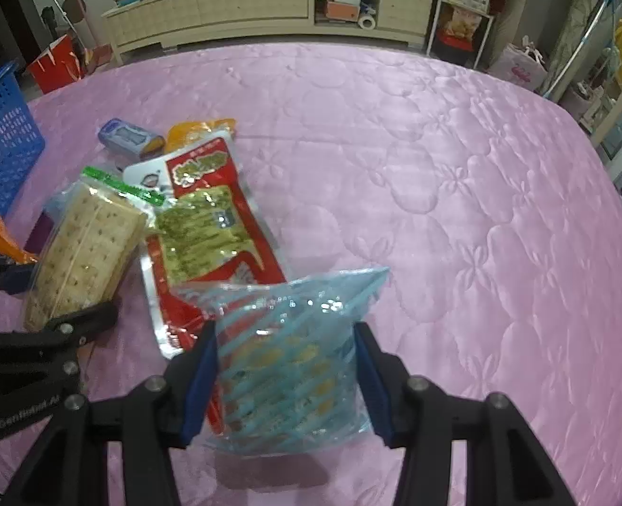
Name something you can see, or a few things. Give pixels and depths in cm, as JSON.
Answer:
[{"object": "light blue striped snack bag", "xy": [290, 358], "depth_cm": 9.8}, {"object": "pink tablecloth", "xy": [451, 196], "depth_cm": 19.6}, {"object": "long cream sideboard", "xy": [266, 11], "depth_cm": 99.9}]

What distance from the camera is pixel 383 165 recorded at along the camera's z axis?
0.206m

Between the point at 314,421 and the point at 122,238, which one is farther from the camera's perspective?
the point at 122,238

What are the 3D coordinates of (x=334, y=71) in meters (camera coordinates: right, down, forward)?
(0.028, -0.192, 0.265)

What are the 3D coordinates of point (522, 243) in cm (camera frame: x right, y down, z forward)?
(16.4, -0.8, 18.1)

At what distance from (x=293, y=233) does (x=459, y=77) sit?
1.005 feet

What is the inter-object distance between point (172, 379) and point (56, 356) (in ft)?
0.210

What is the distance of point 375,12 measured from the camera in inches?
39.52

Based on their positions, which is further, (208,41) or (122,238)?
(208,41)

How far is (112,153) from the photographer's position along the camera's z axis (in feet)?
0.681

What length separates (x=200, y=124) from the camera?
21.2 centimetres

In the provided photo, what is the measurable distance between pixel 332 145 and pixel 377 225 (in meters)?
0.076

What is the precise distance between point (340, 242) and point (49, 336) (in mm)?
165

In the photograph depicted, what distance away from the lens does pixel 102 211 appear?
14.7 centimetres

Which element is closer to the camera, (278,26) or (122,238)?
(122,238)

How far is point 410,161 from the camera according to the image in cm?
20.9

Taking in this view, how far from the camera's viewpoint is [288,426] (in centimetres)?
9.4

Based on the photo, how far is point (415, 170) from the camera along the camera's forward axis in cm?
20.5
